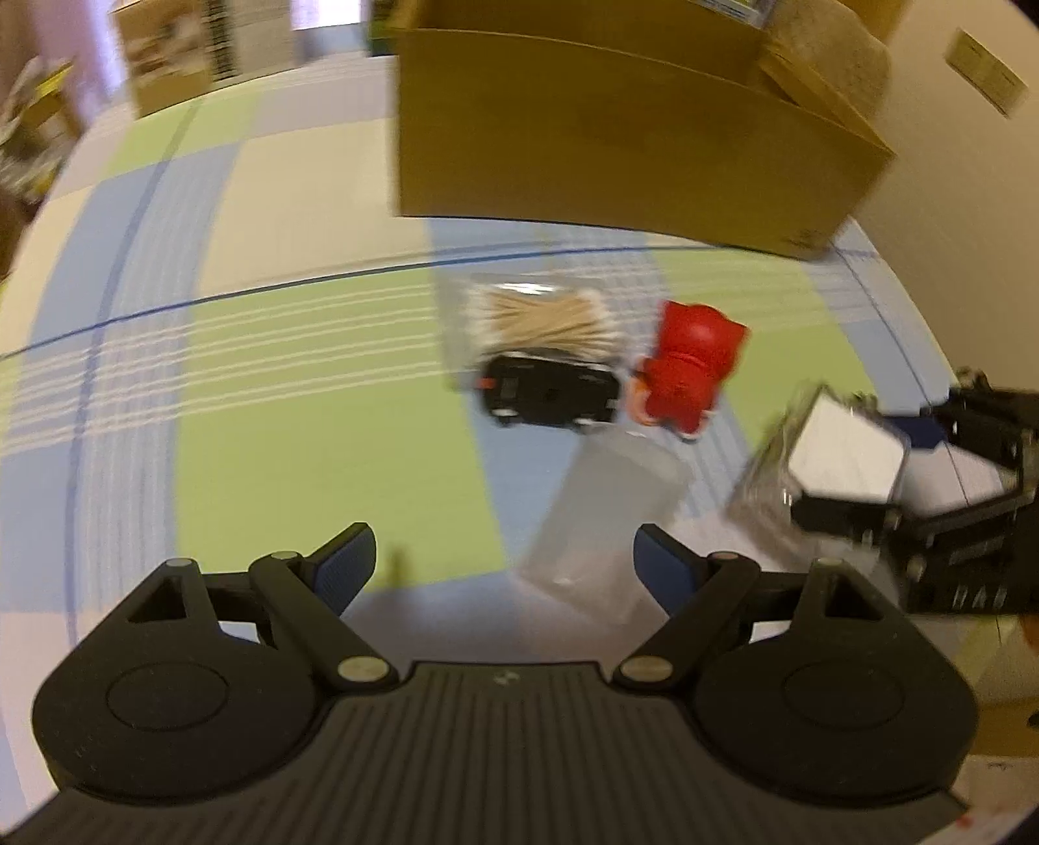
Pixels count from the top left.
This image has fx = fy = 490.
longest dimension the black toy car
A. 4 centimetres
B. 7 centimetres
C. 10 centimetres
D. 3 centimetres
-> B
In the real world, how wide is the black toy car?
A. 2 centimetres
B. 3 centimetres
C. 5 centimetres
-> B
camera to the black toy car distance pls
A. 22 centimetres
B. 44 centimetres
-> A
In this picture, how far from the camera is the open cardboard box?
A. 24 centimetres
B. 16 centimetres
-> A
